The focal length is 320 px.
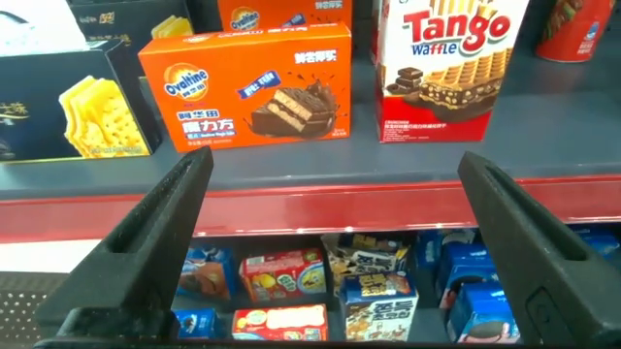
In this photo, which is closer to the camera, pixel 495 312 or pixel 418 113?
pixel 418 113

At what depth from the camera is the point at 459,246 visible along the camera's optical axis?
56.5 centimetres

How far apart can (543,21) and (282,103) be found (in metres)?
0.43

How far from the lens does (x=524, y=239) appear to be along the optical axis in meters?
0.09

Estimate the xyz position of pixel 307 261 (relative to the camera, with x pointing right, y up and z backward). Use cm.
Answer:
(-0.8, -15.4, -60.3)

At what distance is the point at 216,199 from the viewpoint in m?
0.27

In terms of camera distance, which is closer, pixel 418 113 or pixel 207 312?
pixel 418 113

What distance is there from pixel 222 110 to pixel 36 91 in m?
0.17

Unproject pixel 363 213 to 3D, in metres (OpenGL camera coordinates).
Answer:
(0.045, -0.030, -0.276)

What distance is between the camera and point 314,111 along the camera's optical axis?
0.30 meters

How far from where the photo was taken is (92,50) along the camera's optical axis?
257 mm

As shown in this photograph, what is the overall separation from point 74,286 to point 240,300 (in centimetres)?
62.6

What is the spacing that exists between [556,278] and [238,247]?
60.2 centimetres

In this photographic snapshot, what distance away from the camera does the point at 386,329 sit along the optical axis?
20.31 inches

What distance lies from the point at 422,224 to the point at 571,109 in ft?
0.74

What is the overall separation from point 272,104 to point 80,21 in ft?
1.14

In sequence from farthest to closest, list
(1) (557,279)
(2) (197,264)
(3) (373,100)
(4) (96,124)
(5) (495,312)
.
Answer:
(2) (197,264)
(5) (495,312)
(3) (373,100)
(4) (96,124)
(1) (557,279)

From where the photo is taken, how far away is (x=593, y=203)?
26.8 centimetres

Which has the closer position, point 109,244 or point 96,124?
point 109,244

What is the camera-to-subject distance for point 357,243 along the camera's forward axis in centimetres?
54.5

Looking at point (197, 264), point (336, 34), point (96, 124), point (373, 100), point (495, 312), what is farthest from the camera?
point (197, 264)

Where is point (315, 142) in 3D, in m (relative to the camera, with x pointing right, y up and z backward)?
(0.004, 0.036, -0.317)

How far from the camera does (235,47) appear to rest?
256mm
